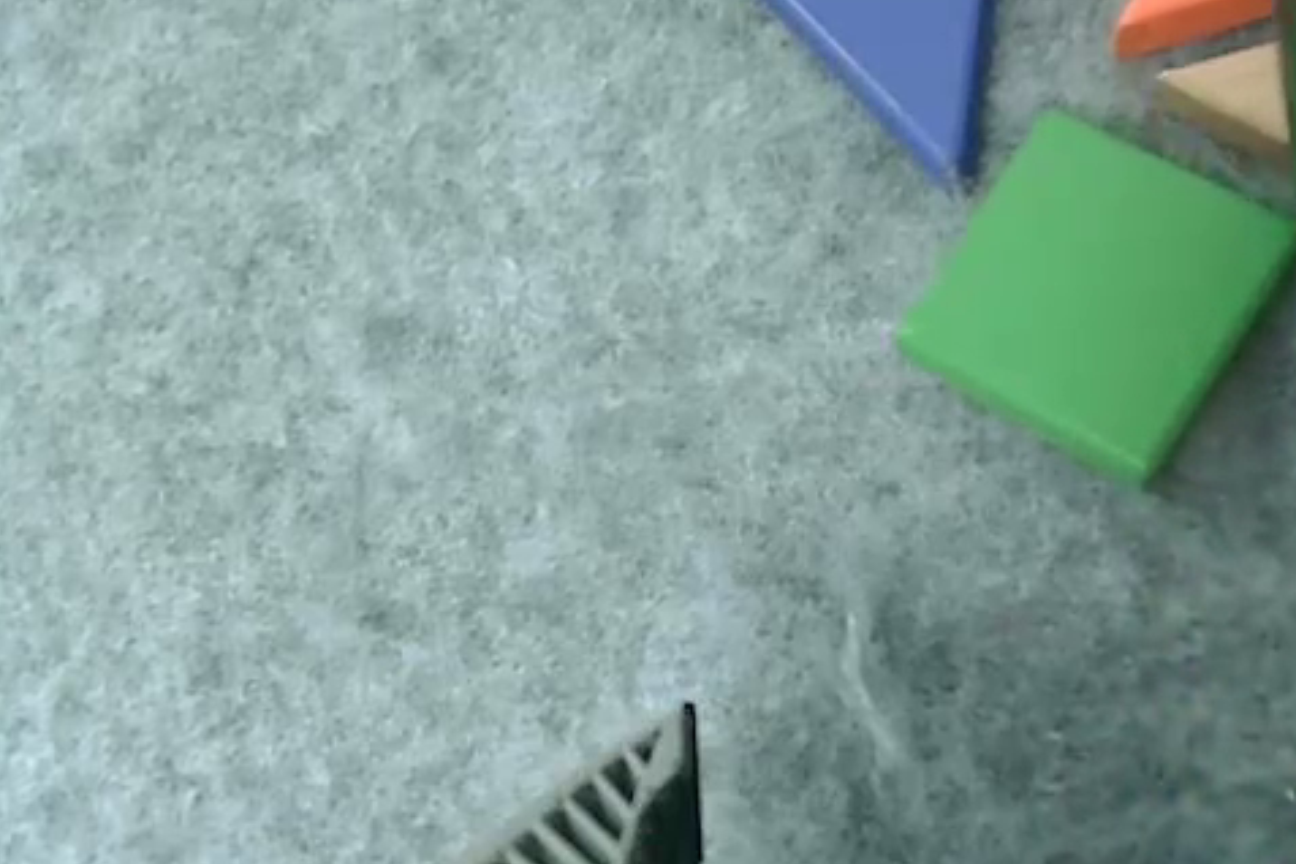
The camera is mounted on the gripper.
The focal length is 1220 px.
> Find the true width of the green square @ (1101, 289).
Close to 1.4 in.
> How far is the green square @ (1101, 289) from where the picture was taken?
5.7 in or so.
